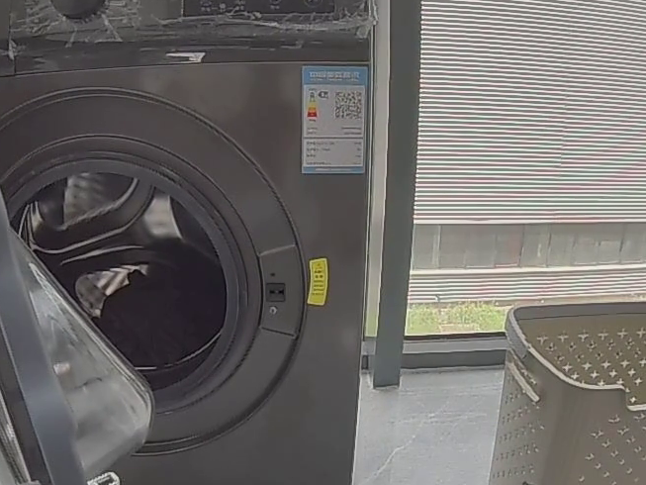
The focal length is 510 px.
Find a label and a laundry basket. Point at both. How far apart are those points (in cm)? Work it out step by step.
Label: pixel (330, 91), depth ≈ 50.2 cm
Laundry basket: pixel (627, 398), depth ≈ 54.2 cm
Difference in the image plane ≈ 51.7 cm
Depth difference = 54.2 − 50.2 = 4.0 cm
Distance = √(difference in the image plane² + depth difference²) = √(51.7² + 4.0²) = 51.9 cm
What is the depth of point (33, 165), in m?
0.535
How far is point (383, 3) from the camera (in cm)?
98.1
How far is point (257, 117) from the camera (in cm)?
51.0
